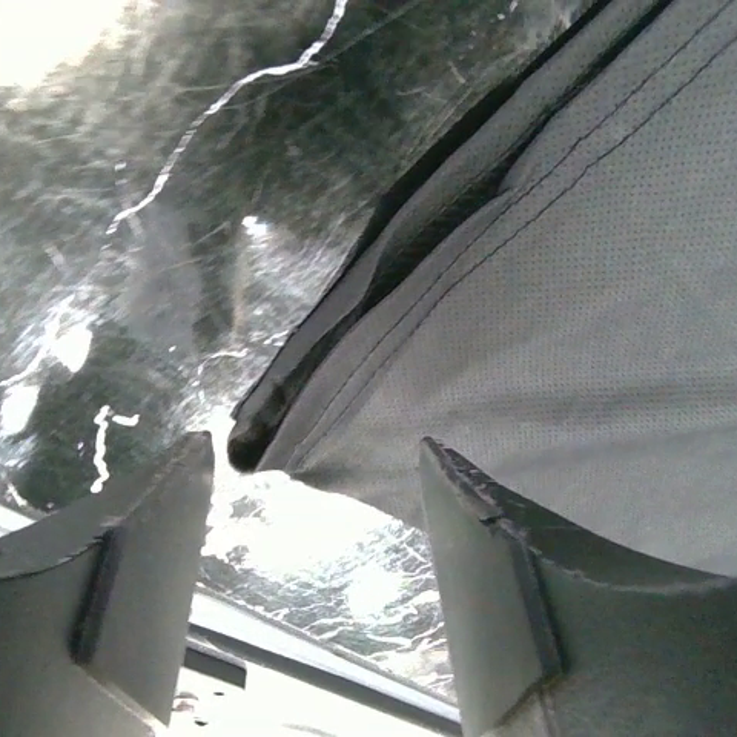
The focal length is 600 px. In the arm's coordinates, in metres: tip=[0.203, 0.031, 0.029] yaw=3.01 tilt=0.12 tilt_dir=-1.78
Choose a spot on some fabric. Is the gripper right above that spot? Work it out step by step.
Fabric: pixel (602, 338)
Spot straight below the gripper: (316, 393)
Offset right in the image ≈ 0.072 m
Offset up in the image ≈ 0.021 m
Image right, in the arm's axes = (cos(yaw), sin(yaw)) = (cos(3.01), sin(3.01)) = (-0.991, 0.131)
Image up, in the arm's axes = (-sin(yaw), cos(yaw)) = (-0.131, -0.991)
Move = offset right × image right + offset up × image up = 0.072 × (-0.991, 0.131) + 0.021 × (-0.131, -0.991) = (-0.074, -0.011) m
Goal = tip + move = (0.203, 0.031) + (-0.074, -0.011) = (0.129, 0.020) m
Length of the move = √((-0.074)² + (-0.011)²) = 0.075 m
Lined up (within 0.02 m)? 0.075 ≥ 0.02, so no
